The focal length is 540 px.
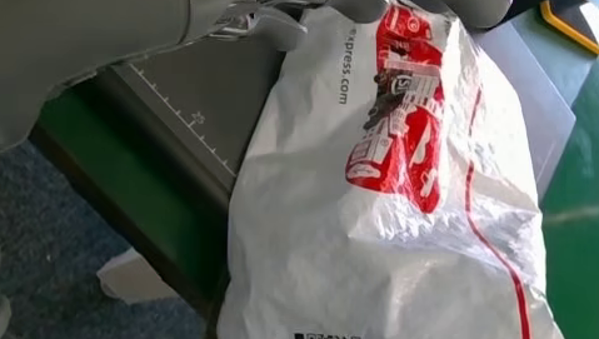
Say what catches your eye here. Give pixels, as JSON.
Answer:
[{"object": "package", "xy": [385, 229]}]

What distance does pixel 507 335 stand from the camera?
0.736ft

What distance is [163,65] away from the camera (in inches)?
11.42

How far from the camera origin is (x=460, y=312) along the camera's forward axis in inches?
9.01

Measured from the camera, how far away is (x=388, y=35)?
0.306m
